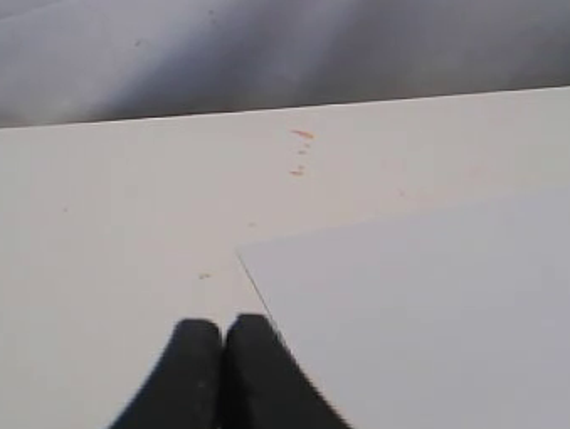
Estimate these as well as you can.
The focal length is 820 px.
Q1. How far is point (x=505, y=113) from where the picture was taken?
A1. 69.8 centimetres

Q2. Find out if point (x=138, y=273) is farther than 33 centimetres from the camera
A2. Yes

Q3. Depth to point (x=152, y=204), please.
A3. 57.1 centimetres

